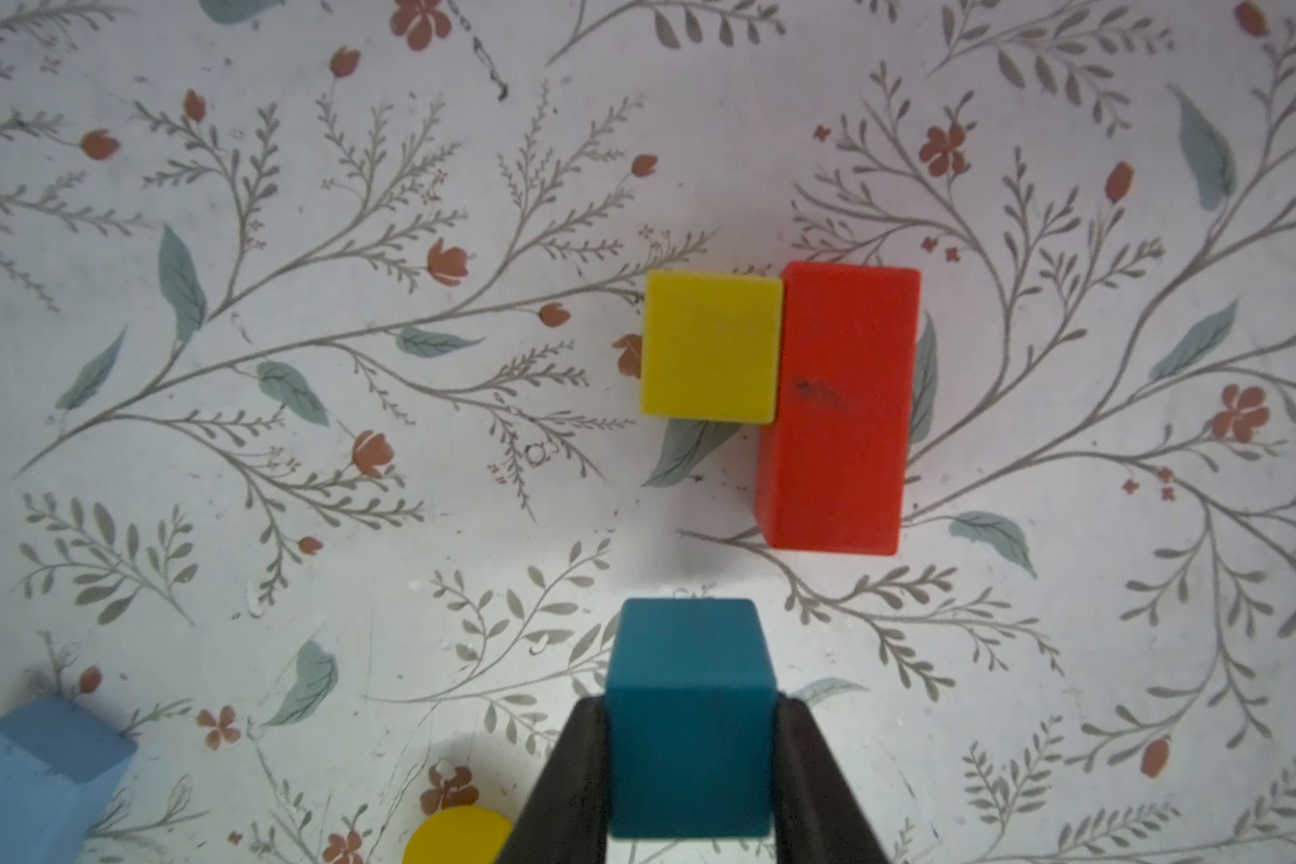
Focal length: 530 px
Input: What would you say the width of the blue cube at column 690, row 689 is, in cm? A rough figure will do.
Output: ~3 centimetres.
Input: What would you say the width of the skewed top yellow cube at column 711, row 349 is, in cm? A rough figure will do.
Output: ~3 centimetres.
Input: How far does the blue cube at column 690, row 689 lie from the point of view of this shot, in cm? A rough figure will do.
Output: ~9 centimetres.
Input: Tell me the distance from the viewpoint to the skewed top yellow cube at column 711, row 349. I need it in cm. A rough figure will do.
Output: ~11 centimetres.
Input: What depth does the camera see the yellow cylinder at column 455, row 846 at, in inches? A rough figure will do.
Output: ~5 inches.
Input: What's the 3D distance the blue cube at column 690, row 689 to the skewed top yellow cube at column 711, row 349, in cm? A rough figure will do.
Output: ~6 centimetres.
